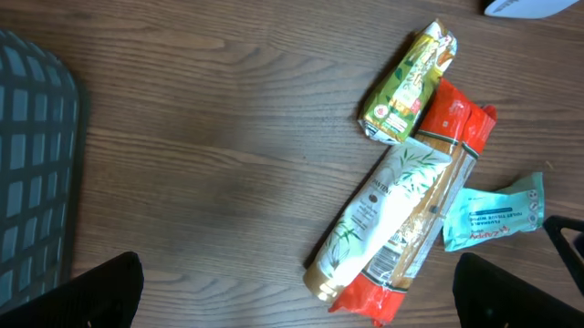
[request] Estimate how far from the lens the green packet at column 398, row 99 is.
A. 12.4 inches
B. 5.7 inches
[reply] A.
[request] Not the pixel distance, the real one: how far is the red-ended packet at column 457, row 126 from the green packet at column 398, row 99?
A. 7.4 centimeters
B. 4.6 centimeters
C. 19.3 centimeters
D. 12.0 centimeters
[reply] A.
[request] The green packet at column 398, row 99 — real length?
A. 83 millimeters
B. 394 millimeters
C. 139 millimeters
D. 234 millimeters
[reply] C.
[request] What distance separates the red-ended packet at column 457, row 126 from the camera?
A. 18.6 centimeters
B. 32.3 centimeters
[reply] B.
